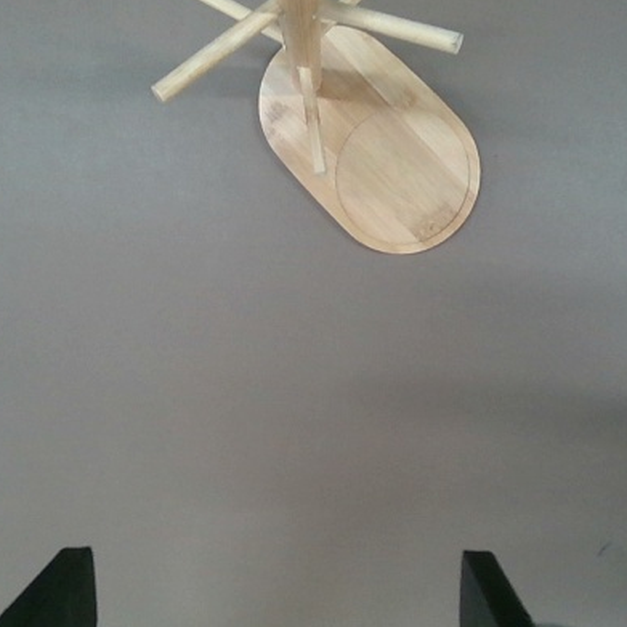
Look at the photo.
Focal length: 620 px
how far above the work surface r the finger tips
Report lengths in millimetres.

436 millimeters.

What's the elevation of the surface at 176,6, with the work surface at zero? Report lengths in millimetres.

0 millimeters.

